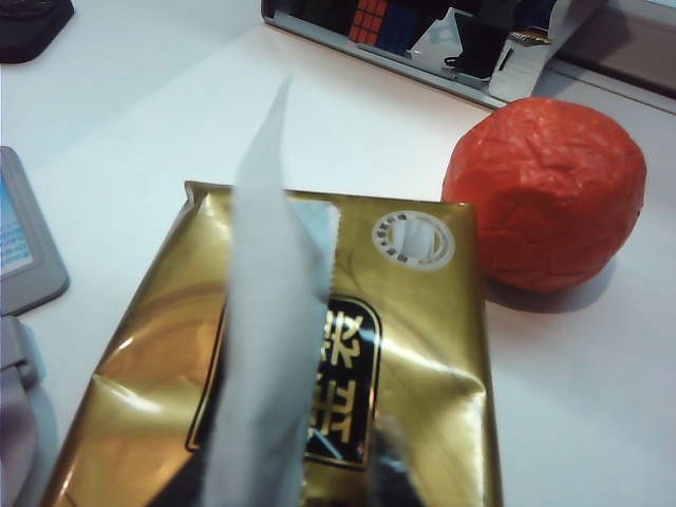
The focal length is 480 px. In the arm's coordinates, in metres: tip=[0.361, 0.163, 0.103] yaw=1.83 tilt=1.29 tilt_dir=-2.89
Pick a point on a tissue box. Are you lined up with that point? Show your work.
Tissue box: at (402, 428)
Where the gripper would land if lowered vertically: (299, 438)
Gap right in the image ≈ 0.022 m
Gap up in the image ≈ 0.006 m
Image right, in the arm's axes = (cos(yaw), sin(yaw)) = (cos(1.83), sin(1.83)) = (-0.256, 0.967)
Image up, in the arm's axes = (-sin(yaw), cos(yaw)) = (-0.967, -0.256)
Move = gap right × image right + gap up × image up = 0.022 × (-0.256, 0.967) + 0.006 × (-0.967, -0.256) = (-0.011, 0.020) m
Target = tip + move = (0.361, 0.163) + (-0.011, 0.020) = (0.350, 0.183) m
Length of the move = √((-0.011)² + 0.020²) = 0.023 m
Lined up (within 0.02 m)? 0.023 ≥ 0.02, so no
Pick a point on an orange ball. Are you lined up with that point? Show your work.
Orange ball: at (550, 171)
Where the gripper would land if lowered vertically: (299, 438)
Gap right in the image ≈ 0.075 m
Gap up in the image ≈ 0.090 m
Image right, in the arm's axes = (cos(yaw), sin(yaw)) = (cos(1.83), sin(1.83)) = (-0.256, 0.967)
Image up, in the arm's axes = (-sin(yaw), cos(yaw)) = (-0.967, -0.256)
Move = gap right × image right + gap up × image up = 0.075 × (-0.256, 0.967) + 0.090 × (-0.967, -0.256) = (-0.106, 0.049) m
Target = tip + move = (0.361, 0.163) + (-0.106, 0.049) = (0.255, 0.212) m
Length of the move = √((-0.106)² + 0.049²) = 0.117 m
Lined up (within 0.02 m)? 0.117 ≥ 0.02, so no
